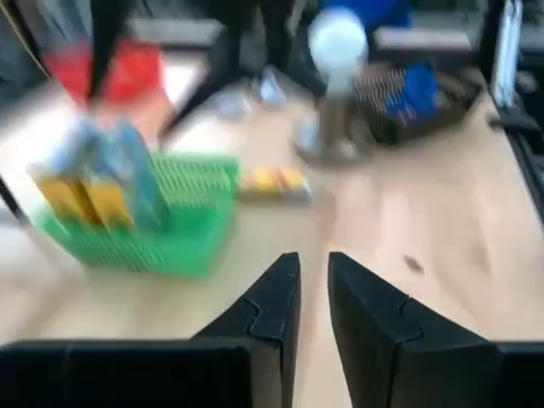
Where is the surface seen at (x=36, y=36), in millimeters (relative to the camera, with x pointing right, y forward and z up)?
(-1768, 2793, 1258)

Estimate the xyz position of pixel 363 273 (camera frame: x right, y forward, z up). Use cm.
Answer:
(2.2, 8.7, -1.7)

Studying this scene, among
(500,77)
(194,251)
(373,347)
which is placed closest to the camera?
(373,347)

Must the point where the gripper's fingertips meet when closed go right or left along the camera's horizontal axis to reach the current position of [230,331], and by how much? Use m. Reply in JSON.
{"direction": "left", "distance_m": 0.020}

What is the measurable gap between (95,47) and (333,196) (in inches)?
10.24

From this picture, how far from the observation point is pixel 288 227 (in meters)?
0.360

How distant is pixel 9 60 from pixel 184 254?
316.6 centimetres

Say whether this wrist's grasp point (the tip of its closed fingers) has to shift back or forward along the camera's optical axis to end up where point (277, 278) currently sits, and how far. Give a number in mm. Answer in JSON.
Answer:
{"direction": "back", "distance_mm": 23}

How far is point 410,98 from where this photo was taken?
44.9 cm

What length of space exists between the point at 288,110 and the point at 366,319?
1.612 ft

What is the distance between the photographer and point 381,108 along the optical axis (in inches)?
17.07

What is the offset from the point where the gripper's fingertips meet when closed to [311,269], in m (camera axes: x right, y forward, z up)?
(0.021, 0.211, -0.037)

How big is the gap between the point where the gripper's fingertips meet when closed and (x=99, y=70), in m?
0.176

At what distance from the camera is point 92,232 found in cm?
30.3

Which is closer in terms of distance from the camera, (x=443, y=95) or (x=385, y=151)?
(x=385, y=151)

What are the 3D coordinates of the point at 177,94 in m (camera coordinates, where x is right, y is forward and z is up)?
(-0.152, 0.596, 0.176)

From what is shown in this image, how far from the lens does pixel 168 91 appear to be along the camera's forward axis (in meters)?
0.605

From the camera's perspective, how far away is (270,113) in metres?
0.532

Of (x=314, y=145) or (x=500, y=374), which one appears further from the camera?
(x=314, y=145)

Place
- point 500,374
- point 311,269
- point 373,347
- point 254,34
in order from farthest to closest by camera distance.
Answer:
1. point 311,269
2. point 254,34
3. point 373,347
4. point 500,374

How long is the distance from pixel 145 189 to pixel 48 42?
3420 mm

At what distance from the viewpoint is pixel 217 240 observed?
332 millimetres

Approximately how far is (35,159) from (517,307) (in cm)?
55.2

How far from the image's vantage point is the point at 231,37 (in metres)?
0.216

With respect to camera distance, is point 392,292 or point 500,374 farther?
point 392,292

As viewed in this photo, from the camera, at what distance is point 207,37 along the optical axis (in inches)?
29.19

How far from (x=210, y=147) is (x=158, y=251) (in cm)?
21.2
